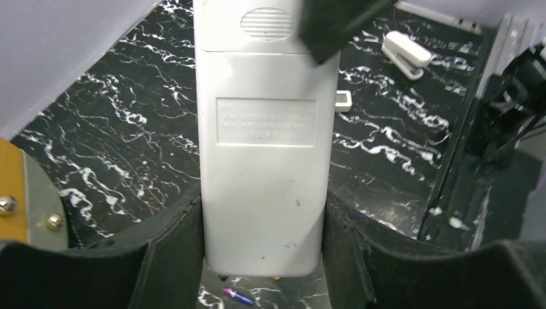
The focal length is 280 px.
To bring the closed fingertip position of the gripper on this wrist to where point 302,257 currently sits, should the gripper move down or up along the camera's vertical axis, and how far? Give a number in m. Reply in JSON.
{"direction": "down", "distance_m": 0.025}

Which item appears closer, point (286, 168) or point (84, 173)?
point (286, 168)

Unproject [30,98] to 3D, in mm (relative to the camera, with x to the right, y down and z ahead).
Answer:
(-462, -115, 534)

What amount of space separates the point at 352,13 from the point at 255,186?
6.6 centimetres

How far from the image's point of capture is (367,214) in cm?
43.5

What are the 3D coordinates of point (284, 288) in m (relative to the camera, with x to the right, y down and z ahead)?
(0.023, 0.185, 0.391)

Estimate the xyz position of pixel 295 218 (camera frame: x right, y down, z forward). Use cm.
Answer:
(1.1, 2.5, 11.2)

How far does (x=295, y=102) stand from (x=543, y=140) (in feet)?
1.990

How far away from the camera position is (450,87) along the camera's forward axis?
0.540 metres

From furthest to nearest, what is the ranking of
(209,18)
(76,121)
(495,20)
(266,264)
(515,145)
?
(495,20) → (76,121) → (515,145) → (266,264) → (209,18)

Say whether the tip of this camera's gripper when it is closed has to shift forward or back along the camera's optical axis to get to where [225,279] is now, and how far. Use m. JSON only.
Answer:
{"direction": "forward", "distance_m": 0.248}

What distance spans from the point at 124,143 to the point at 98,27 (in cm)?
29.1

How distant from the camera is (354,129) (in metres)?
0.503

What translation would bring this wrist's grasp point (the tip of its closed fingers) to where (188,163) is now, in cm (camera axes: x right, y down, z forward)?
(-13.4, -0.7, 33.3)

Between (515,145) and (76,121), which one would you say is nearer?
(515,145)

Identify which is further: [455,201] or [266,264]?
[455,201]

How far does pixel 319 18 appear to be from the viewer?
75 millimetres

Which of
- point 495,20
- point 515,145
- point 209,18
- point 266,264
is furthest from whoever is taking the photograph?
point 495,20

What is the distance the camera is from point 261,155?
4.12 inches

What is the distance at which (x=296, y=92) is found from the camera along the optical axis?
0.100 meters

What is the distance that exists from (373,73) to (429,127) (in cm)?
15.2

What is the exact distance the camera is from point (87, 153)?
0.496 meters

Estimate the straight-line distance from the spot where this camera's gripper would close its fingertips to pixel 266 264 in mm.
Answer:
42

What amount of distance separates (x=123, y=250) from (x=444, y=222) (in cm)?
48.1

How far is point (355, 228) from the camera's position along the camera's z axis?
0.092m

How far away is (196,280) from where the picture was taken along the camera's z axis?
12.6 centimetres

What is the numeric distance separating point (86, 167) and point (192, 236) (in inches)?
18.33
